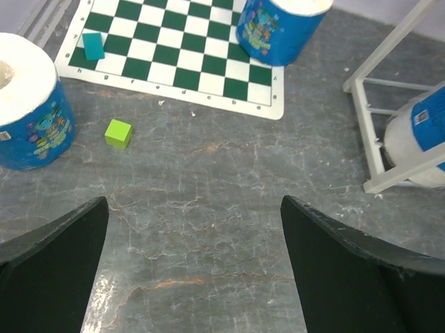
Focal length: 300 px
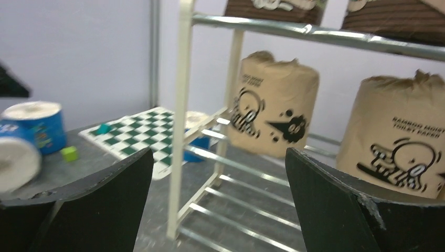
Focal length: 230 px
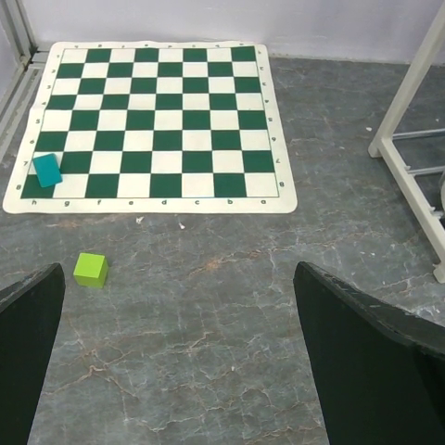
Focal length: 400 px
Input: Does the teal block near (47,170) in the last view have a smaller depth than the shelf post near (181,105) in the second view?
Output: no
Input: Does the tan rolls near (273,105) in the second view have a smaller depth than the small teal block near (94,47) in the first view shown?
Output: yes
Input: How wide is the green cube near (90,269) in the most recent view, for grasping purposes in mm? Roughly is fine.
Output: 32
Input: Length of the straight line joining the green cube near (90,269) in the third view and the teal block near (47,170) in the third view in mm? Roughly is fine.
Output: 148
